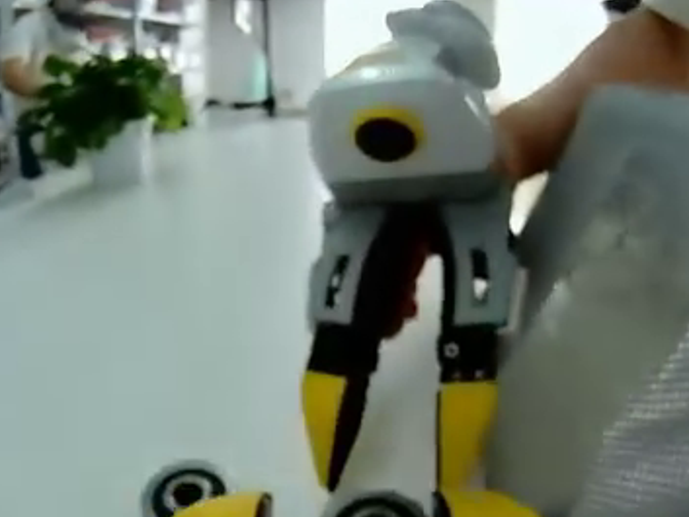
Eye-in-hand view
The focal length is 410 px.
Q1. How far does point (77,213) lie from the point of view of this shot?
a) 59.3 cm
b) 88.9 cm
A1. a

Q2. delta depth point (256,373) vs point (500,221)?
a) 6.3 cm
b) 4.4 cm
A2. a

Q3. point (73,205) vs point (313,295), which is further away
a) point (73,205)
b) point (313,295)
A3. a

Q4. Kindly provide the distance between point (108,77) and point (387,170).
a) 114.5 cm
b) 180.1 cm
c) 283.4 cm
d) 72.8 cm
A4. d

